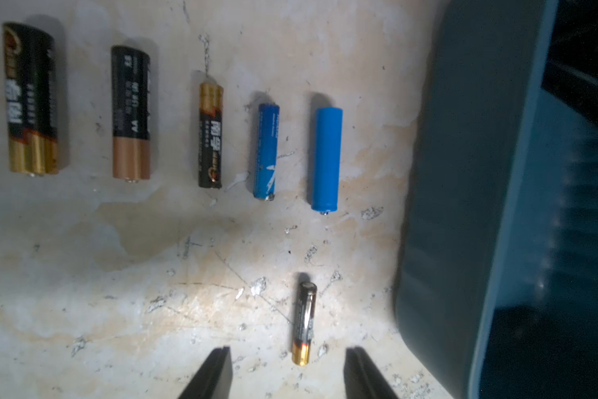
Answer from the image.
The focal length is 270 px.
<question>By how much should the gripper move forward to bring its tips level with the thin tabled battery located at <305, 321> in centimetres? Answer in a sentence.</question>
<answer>The remaining forward travel before the fingers are even with the thin tabled battery located at <305, 321> is 4.3cm.</answer>
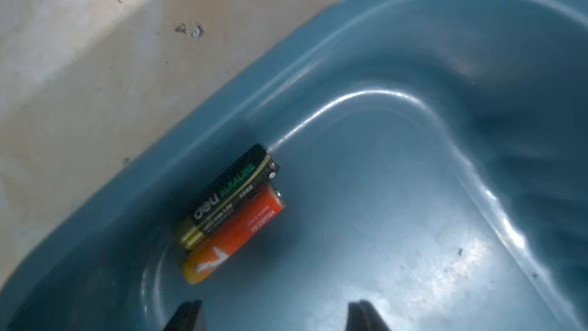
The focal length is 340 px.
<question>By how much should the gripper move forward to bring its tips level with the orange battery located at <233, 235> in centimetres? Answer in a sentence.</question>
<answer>The remaining forward travel before the fingers are even with the orange battery located at <233, 235> is 2.8cm.</answer>
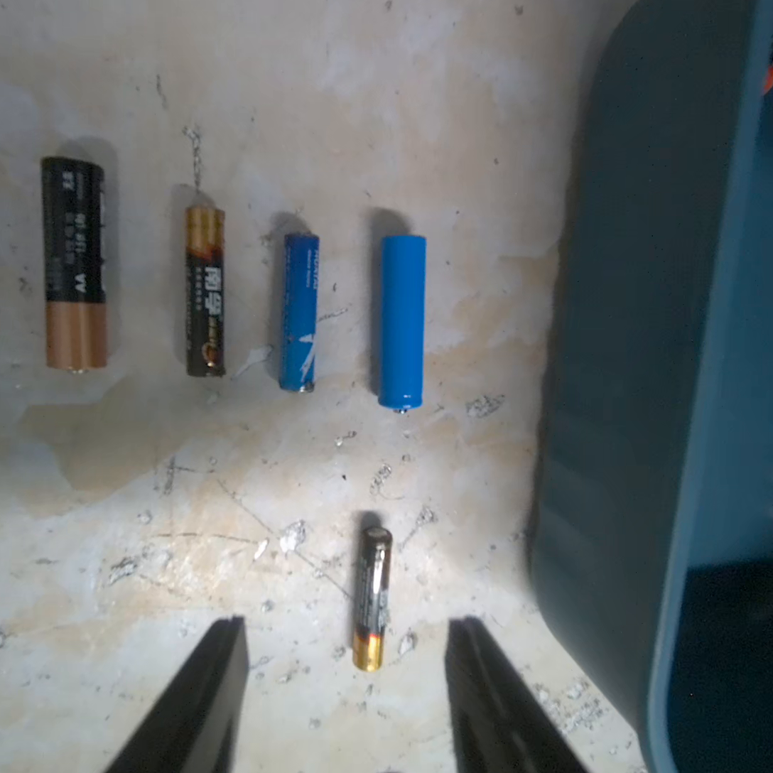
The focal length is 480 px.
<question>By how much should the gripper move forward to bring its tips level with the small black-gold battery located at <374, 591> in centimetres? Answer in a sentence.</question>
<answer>The remaining forward travel before the fingers are even with the small black-gold battery located at <374, 591> is 4.4cm.</answer>
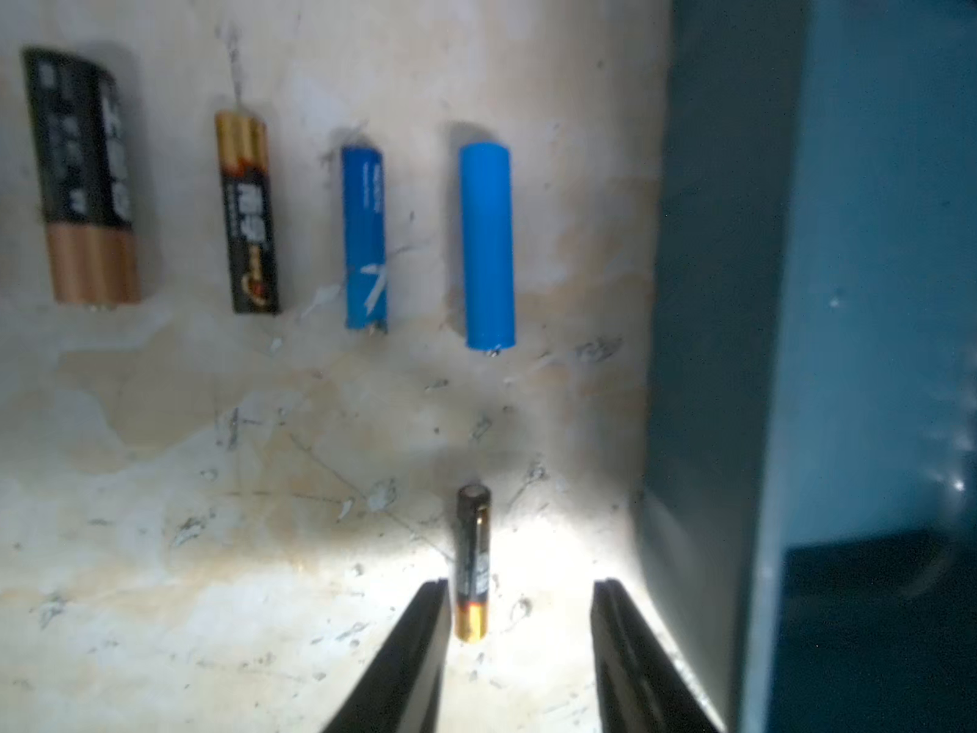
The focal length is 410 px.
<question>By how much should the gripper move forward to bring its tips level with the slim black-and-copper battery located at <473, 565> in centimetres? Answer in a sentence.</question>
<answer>The remaining forward travel before the fingers are even with the slim black-and-copper battery located at <473, 565> is 2.0cm.</answer>
